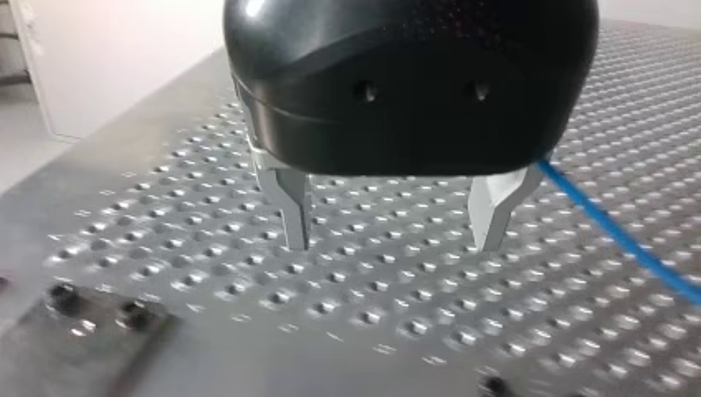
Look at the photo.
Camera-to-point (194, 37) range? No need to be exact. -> 133 centimeters
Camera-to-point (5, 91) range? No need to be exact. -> 185 centimeters
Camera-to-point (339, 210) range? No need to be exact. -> 28 centimeters
